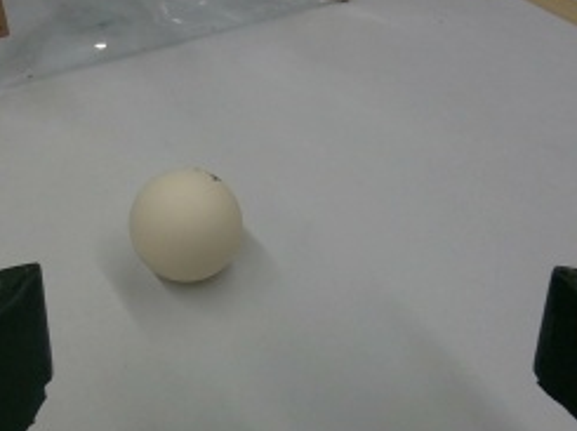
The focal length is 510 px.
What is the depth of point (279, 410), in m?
0.160
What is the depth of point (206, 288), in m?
0.187
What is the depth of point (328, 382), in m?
0.166
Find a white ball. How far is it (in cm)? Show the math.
Pixel: (184, 220)
Edge pixels: (130, 224), (241, 224)
Size in the image = 241 − 130 = 111 px
Actual size ≈ 3.8 cm
Distance = focal length × actual size ÷ size in the image = 510 × 3.8 ÷ 111 = 17.5 cm
